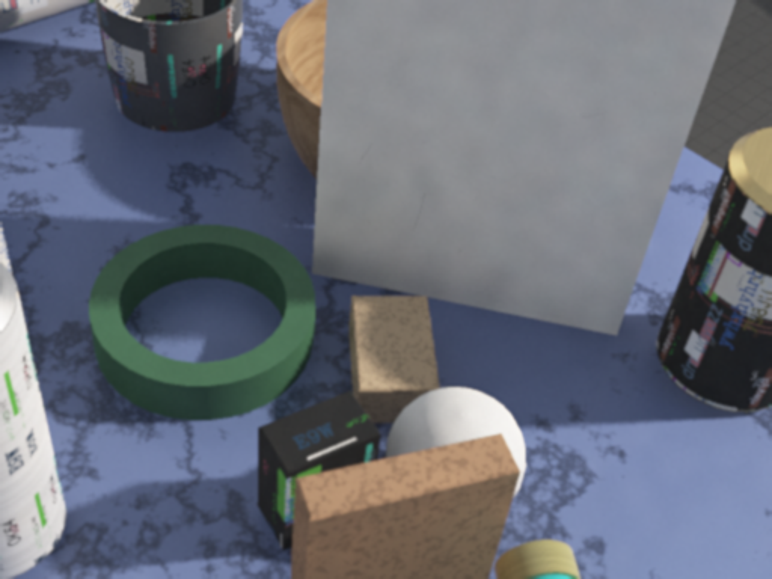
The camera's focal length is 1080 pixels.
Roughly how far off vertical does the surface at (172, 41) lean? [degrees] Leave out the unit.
1
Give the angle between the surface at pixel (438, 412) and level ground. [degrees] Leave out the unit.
22
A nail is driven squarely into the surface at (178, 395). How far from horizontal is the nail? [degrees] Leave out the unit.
0
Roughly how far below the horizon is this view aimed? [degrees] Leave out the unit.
45
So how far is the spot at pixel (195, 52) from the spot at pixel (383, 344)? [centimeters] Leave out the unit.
20.5
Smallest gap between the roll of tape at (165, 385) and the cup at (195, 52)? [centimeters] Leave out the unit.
10.3
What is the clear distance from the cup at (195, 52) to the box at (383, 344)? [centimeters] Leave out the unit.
17.0
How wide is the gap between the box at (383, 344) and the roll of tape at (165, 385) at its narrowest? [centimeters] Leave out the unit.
1.7
